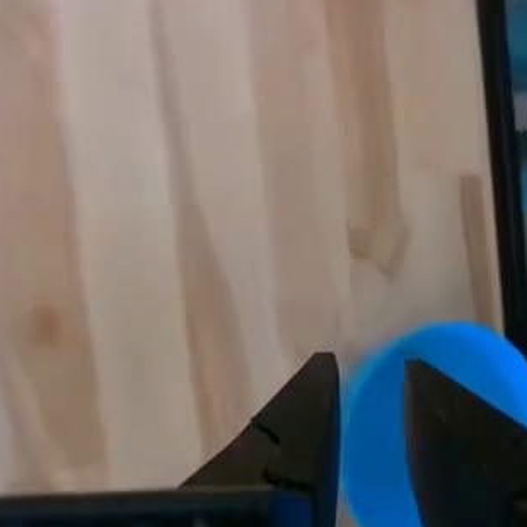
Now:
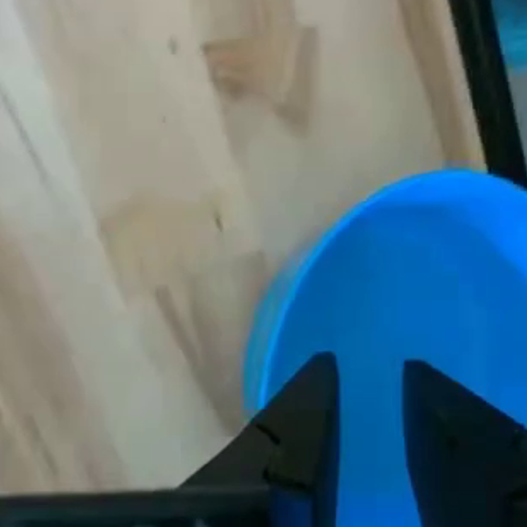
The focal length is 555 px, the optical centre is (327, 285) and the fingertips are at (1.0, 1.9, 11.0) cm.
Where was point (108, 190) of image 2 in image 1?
[285, 298]
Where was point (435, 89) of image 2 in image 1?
[476, 269]
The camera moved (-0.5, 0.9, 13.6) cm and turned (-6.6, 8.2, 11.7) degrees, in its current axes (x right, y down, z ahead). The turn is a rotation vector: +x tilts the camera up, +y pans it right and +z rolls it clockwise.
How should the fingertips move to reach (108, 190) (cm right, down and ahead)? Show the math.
In image 1: (285, 298)
Lens distortion: small
With the camera's turn undone = (285, 298) rotated by (6.6, -8.2, -11.7) degrees = (201, 251)
Parallax in x = 201 - 108 = 93 px
Pixels from centre = 201 - 327 = -126 px
Depth = (focal length * move right - pixels from centre * move ahead) / parallax = (555 * (-0.5) - (-126) * 13.6) / 93 = (-277.5 - (-1713.6)) / 93 = 1436.1 / 93 = 15.4 cm
Right of the camera = (x - centre x) * depth / focal length = (108 - 327) * 15.4 / 555 = -6.1 cm
Down from the camera = (y - centre y) * depth / focal length = (190 - 285) * 15.4 / 555 = -2.6 cm
Offset = (right, down, depth) - fingertips = (-6.1, -2.6, 15.4) - (1.0, 1.9, 11.0) = (-7.1, -4.5, 4.4) cm
Would the fingertips close on that exact spot? no
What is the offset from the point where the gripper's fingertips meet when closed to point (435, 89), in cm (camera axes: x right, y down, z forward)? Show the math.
In image 1: (476, 269)
Lens distortion: small
With the camera's turn undone = (476, 269) rotated by (6.6, -8.2, -11.7) degrees = (383, 185)
Parallax in y = 185 - 89 = 96 px
Pixels from centre = 185 - 285 = -100 px
Depth = (focal length * move down - pixels from centre * move ahead) / parallax = (555 * 0.9 - (-100) * 13.6) / 96 = (499.5 - (-1360)) / 96 = 1859.5 / 96 = 19.4 cm
Right of the camera = (x - centre x) * depth / focal length = (435 - 327) * 19.4 / 555 = 3.8 cm
Down from the camera = (y - centre y) * depth / focal length = (89 - 285) * 19.4 / 555 = -6.9 cm
Offset = (right, down, depth) - fingertips = (3.8, -6.9, 19.4) - (1.0, 1.9, 11.0) = (2.8, -8.8, 8.4) cm
Would the fingertips close on that exact spot? no
